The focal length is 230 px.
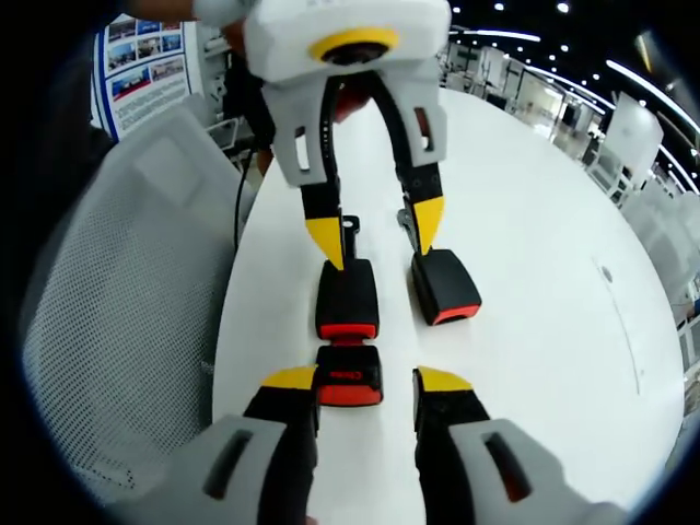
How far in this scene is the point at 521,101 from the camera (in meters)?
3.121

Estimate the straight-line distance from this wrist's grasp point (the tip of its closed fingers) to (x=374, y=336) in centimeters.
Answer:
5.5

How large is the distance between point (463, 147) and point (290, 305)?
517 millimetres

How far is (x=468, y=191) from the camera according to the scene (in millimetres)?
334

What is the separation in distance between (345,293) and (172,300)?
0.598 feet

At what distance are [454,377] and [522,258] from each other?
0.248 metres

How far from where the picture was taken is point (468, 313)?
0.620ft

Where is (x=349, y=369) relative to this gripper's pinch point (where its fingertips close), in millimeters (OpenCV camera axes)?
(-10, 8, 23)

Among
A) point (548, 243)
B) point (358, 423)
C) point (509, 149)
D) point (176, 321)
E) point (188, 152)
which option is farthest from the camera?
point (509, 149)

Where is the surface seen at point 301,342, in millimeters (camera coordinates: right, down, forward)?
(-48, 64, 187)

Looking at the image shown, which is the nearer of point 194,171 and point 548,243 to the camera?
point 194,171

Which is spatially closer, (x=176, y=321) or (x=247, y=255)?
(x=176, y=321)

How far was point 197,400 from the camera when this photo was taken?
0.158 metres

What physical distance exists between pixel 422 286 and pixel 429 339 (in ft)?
0.160

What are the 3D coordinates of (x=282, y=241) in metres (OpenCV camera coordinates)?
(-0.086, -0.031, 0.256)

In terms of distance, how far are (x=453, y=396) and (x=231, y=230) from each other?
12.55 inches

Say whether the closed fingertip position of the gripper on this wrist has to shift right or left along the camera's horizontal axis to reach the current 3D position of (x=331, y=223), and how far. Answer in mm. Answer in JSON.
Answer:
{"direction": "left", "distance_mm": 20}

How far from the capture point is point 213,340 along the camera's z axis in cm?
21.5

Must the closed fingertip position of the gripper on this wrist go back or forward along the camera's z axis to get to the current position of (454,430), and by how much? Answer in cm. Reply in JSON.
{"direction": "back", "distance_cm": 7.0}

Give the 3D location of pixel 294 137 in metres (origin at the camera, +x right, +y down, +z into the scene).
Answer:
(-0.034, -0.070, 0.107)

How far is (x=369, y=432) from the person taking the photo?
144mm

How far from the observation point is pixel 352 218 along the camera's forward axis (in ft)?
0.907

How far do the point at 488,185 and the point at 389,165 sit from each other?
18.5 cm

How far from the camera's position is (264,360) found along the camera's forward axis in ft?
0.575

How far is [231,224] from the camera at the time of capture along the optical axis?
0.287 meters

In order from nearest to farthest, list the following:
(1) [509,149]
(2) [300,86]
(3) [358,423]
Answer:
(2) [300,86] < (3) [358,423] < (1) [509,149]

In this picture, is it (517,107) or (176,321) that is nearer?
(176,321)
